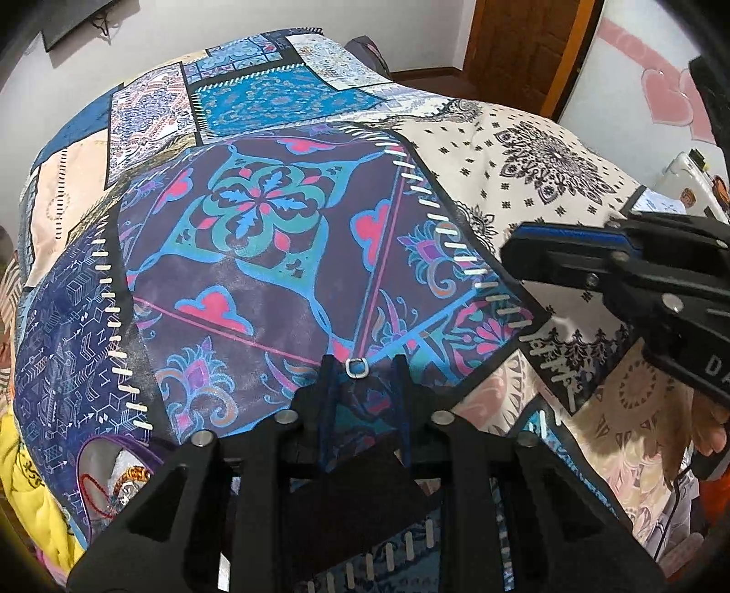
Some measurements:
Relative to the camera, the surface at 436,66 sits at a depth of 1438 millimetres.
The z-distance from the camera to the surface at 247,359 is 117 millimetres.
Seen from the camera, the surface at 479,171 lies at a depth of 172 millimetres.
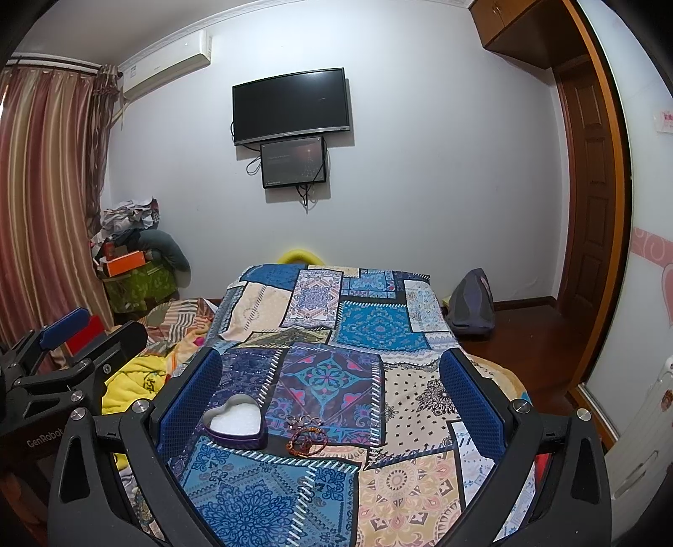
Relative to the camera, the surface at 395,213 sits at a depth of 1540 millimetres.
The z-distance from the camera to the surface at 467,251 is 1571 millimetres.
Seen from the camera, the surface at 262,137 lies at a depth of 1375 millimetres.
